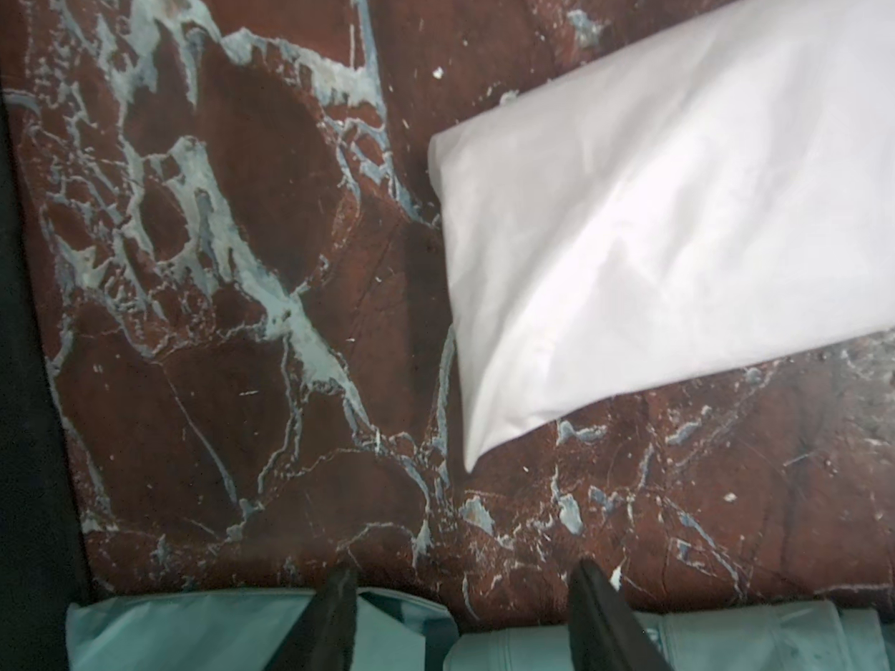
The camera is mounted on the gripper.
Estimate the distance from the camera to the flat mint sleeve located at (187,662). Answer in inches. 7
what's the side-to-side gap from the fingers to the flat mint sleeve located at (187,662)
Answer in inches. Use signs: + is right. -4
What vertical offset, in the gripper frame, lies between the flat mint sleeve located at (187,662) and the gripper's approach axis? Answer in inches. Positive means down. +4
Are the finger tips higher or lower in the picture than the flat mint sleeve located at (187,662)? higher
